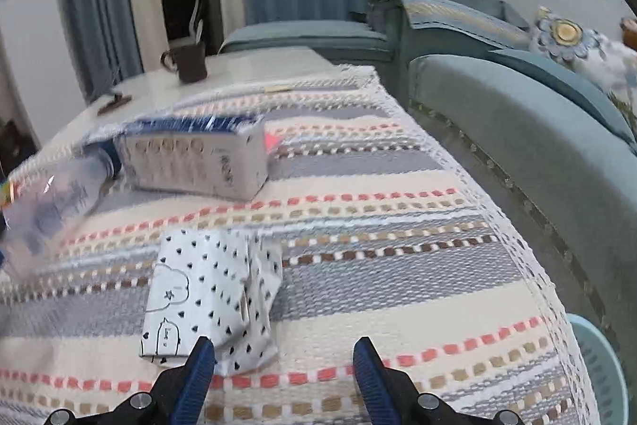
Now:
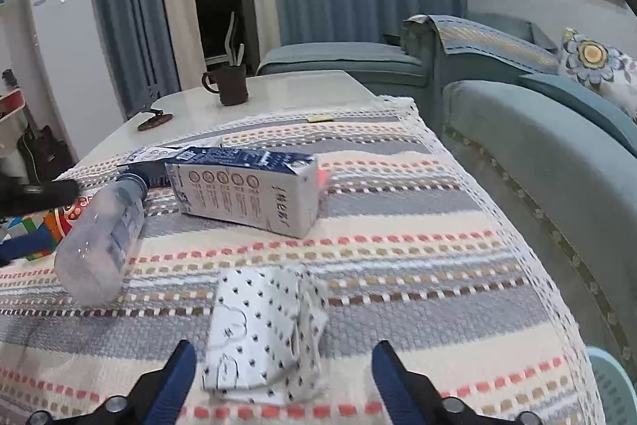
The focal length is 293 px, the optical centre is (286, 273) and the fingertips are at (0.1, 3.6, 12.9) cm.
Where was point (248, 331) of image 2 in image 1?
[190, 295]
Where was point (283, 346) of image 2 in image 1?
[231, 312]
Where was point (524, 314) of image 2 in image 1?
[493, 271]
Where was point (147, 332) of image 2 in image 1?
[94, 308]
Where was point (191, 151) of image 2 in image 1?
[140, 123]
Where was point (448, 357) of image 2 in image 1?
[410, 317]
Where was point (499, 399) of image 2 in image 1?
[471, 362]
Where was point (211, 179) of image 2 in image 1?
[157, 148]
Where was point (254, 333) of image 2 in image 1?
[197, 297]
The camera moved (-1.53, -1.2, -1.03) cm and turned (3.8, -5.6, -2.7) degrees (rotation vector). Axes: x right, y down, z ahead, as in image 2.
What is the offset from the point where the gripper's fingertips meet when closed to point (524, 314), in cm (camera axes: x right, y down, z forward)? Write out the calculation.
Same point in image 1: (493, 271)
Lens distortion: too large to triangulate
Depth by eye ≈ 14.8 cm
Right of the camera ≈ 16.1 cm
Down from the camera ≈ 2.8 cm
From the fingertips = (right, down, depth) - fingertips = (16.1, 2.8, 14.8) - (0.1, 3.6, 12.9) = (16.0, -0.8, 1.9) cm
If I closed now, would that point be between the fingertips? no
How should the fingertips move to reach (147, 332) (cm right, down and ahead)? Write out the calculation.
Same point in image 1: (94, 308)
Lens distortion: too large to triangulate
Depth by eye ≈ 17.7 cm
Right of the camera ≈ -9.3 cm
Down from the camera ≈ 4.0 cm
From the fingertips = (right, down, depth) - fingertips = (-9.3, 4.0, 17.7) - (0.1, 3.6, 12.9) = (-9.4, 0.4, 4.8) cm
If I closed now, would that point be between the fingertips? no
